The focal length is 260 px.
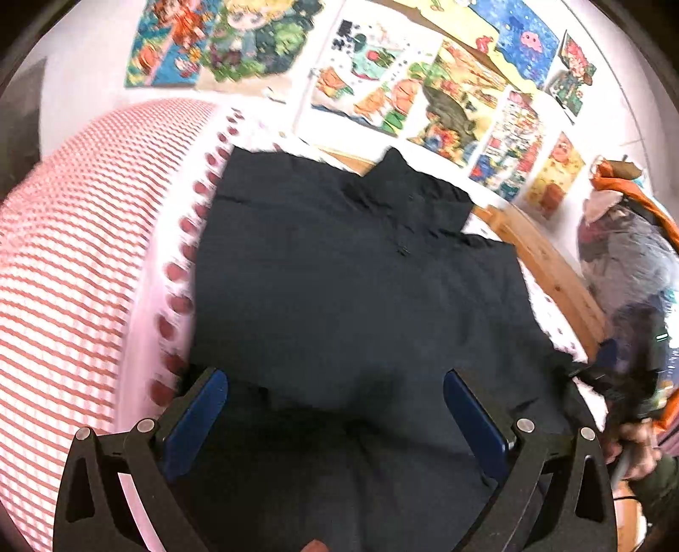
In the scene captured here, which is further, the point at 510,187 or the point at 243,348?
the point at 510,187

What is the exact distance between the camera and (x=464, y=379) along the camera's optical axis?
0.097 meters

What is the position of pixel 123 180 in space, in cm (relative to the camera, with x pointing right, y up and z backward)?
(-19.0, 10.4, -16.1)

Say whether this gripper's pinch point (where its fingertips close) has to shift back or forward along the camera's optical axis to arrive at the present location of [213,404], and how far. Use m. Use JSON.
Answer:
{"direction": "back", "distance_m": 0.035}

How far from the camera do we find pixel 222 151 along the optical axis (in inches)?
10.40

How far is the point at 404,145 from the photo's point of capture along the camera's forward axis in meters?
0.638

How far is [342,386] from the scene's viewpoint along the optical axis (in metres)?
0.184

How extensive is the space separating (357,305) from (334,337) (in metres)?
0.048

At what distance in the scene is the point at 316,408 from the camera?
0.170m

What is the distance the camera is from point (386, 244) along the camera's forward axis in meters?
0.351

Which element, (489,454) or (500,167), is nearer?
(489,454)

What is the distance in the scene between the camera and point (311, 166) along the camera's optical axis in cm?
33.8

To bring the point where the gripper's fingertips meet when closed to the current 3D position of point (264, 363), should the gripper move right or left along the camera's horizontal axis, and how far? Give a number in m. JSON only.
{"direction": "left", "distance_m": 0.048}

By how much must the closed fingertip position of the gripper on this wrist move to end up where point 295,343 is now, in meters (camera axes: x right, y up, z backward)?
(-0.029, 0.000, -0.058)

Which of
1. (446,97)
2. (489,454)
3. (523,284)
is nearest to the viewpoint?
(489,454)

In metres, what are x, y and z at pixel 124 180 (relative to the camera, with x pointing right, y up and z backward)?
(-0.190, 0.104, -0.161)

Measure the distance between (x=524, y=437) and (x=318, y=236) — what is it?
25.3cm

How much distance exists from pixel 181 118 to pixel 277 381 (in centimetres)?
32.4

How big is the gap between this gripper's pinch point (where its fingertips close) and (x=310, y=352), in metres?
0.062

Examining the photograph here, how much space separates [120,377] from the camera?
4.51 inches

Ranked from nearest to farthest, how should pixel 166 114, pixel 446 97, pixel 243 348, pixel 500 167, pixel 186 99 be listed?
pixel 243 348
pixel 166 114
pixel 186 99
pixel 446 97
pixel 500 167

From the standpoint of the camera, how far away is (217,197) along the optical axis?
22.3cm

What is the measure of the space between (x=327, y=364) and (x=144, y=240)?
0.176m

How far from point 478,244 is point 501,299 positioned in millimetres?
137

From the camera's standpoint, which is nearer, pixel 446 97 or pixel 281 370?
pixel 281 370

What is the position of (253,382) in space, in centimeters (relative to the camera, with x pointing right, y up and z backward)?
(-5.4, -5.7, -16.2)

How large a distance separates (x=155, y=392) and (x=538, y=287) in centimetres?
68.2
